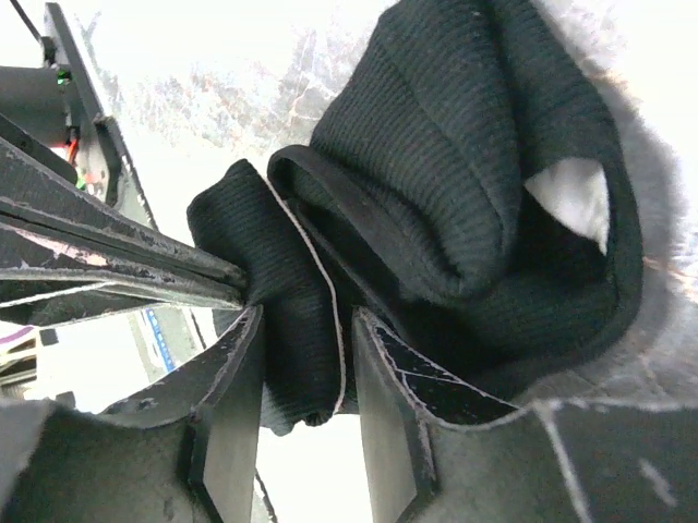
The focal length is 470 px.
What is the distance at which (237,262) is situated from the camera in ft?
0.469

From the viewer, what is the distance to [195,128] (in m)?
0.226

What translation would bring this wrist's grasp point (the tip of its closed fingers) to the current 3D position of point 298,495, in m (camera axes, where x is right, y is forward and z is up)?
(-0.011, 0.060, -0.088)

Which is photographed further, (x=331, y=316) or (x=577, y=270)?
(x=331, y=316)

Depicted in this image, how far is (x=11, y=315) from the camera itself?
14.7cm

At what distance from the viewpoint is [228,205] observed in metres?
0.141

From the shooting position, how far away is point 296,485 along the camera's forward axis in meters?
0.210

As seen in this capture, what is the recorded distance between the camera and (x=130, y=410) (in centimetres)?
6.8

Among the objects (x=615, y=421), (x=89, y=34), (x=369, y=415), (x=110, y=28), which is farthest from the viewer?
(x=89, y=34)

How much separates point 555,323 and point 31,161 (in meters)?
0.129

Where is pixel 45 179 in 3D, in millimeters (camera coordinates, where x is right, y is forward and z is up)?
(-77, 113, 21)

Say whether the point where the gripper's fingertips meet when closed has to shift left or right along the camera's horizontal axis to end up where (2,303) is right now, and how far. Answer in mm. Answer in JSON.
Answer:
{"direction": "left", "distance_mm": 91}

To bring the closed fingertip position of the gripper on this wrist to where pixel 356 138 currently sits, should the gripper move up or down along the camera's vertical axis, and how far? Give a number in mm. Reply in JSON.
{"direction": "up", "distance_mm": 48}

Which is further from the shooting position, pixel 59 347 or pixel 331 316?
pixel 59 347

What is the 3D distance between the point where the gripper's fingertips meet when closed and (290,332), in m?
0.015

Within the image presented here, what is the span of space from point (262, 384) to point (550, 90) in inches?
3.99

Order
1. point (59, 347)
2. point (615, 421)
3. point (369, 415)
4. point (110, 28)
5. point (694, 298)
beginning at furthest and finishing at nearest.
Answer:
1. point (59, 347)
2. point (110, 28)
3. point (369, 415)
4. point (694, 298)
5. point (615, 421)

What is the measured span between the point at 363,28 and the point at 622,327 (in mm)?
101

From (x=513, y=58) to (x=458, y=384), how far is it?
0.216ft

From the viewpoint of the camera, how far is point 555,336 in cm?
10.1

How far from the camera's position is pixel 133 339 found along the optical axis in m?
0.360

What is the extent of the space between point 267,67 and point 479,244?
4.61 inches

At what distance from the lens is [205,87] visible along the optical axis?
21.2 cm

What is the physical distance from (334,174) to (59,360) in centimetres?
78.2

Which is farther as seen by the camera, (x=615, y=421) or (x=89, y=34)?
(x=89, y=34)

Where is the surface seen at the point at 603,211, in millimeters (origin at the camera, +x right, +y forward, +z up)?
(50, 96, 10)

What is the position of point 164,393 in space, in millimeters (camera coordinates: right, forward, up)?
(-32, 78, -23)
